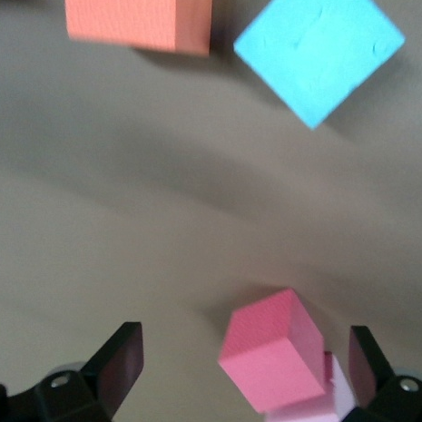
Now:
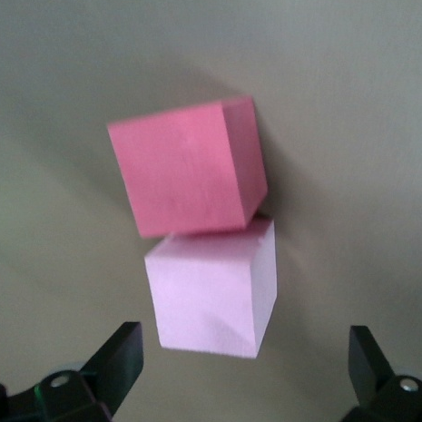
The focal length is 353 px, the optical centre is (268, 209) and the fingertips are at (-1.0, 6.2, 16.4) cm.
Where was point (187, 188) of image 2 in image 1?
[280, 381]
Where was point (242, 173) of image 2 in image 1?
[308, 356]
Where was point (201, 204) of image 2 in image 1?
[290, 387]
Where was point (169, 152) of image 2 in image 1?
[262, 366]
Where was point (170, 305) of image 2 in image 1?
out of view
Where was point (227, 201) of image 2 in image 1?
[306, 380]
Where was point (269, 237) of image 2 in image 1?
[335, 370]
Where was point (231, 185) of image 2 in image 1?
[305, 370]
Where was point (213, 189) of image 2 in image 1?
[295, 376]
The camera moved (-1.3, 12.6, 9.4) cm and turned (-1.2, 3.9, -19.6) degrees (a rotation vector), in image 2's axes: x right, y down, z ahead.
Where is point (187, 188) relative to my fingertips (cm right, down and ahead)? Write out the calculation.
Same point in image 1: (280, 381)
Lens distortion: small
Without the rotation = (280, 381) rotated by (1.2, -3.9, 19.6) degrees = (200, 363)
Disparity in y = 363 − 188 = 175 px
Pixels from centre = 363 − 209 = 154 px
Depth = (focal length × move down − pixels from centre × move ahead) ÷ disparity = (353 × 12.6 − 154 × 9.4) ÷ 175 = (4447.8 − 1447.6) ÷ 175 = 3000.2 ÷ 175 = 17.1 cm
Right of the camera = (x − centre x) × depth ÷ focal length = (187 − 268) × 17.1 ÷ 353 = -3.9 cm
Down from the camera = (y − centre y) × depth ÷ focal length = (188 − 209) × 17.1 ÷ 353 = -1.0 cm
Offset = (right, down, depth) − fingertips = (-3.9, -1.0, 17.1) − (-1.0, 6.2, 16.4) = (-2.9, -7.2, 0.7) cm
Between the fingers? no
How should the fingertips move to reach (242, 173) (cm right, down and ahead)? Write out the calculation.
Same point in image 1: (308, 356)
Lens distortion: small
Without the rotation = (308, 356) rotated by (1.2, -3.9, 19.6) degrees = (234, 348)
Disparity in y = 348 − 173 = 175 px
Pixels from centre = 348 − 209 = 139 px
Depth = (focal length × move down − pixels from centre × move ahead) ÷ disparity = (353 × 12.6 − 139 × 9.4) ÷ 175 = (4447.8 − 1306.6) ÷ 175 = 3141.2 ÷ 175 = 17.9 cm
Right of the camera = (x − centre x) × depth ÷ focal length = (242 − 268) × 17.9 ÷ 353 = -1.3 cm
Down from the camera = (y − centre y) × depth ÷ focal length = (173 − 209) × 17.9 ÷ 353 = -1.8 cm
Offset = (right, down, depth) − fingertips = (-1.3, -1.8, 17.9) − (-1.0, 6.2, 16.4) = (-0.3, -8.0, 1.5) cm
Between the fingers? no
